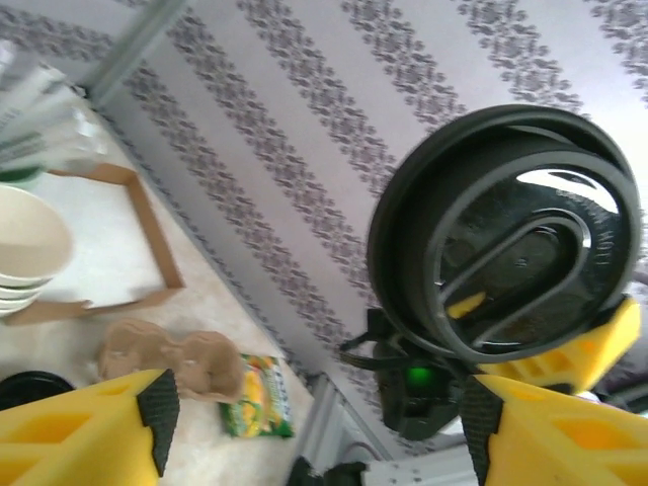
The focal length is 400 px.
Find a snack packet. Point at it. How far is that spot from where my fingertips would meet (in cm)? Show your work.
Where the fingertips would meet: at (320, 391), depth ≈ 9.4 cm
Snack packet: at (261, 412), depth ≈ 59.8 cm
Ahead = object depth − fingertip depth = 59.8 − 9.4 = 50.4 cm
Right of the fingertips ≈ -8.4 cm
Down from the fingertips ≈ 21.6 cm
Distance = √(ahead² + right² + down²) = √(50.4² + (-8.4)² + 21.6²) = 55.5 cm
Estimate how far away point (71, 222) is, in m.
0.515
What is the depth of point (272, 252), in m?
0.793
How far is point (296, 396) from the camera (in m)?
0.730
